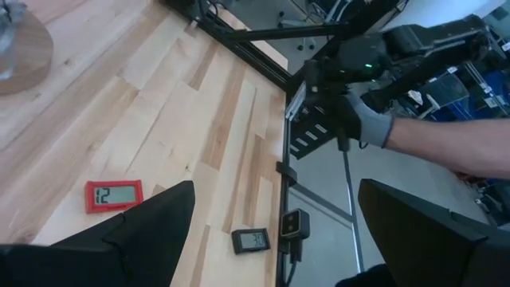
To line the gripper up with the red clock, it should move 7.6in left and 4.3in down.
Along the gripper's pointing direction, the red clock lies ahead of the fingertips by 7.1in.
